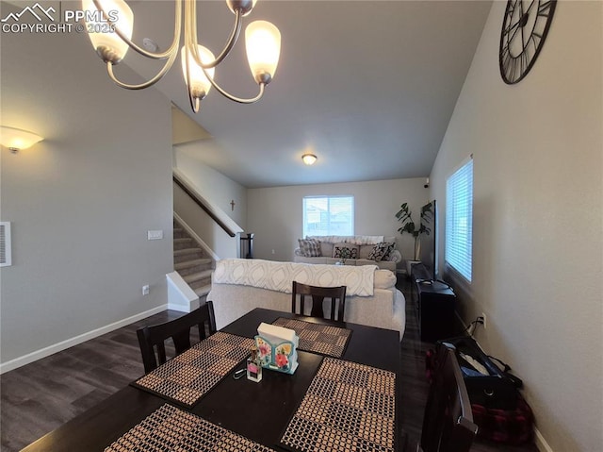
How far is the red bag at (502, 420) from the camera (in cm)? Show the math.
Opposite edges: (473, 418), (534, 418)
Physical size ≈ 34.5 cm
Size in the image = 534 - 473 = 61 px
Focal length ≈ 240 px
Distance = focal length · physical size / size in the image = 240 · 34.5 / 61 = 135.7 cm
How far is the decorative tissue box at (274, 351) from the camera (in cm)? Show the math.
Opposite edges: (276, 325), (276, 371)
Physical size ≈ 18.2 cm
Size in the image = 371 - 325 = 46 px
Distance = focal length · physical size / size in the image = 240 · 18.2 / 46 = 95.0 cm
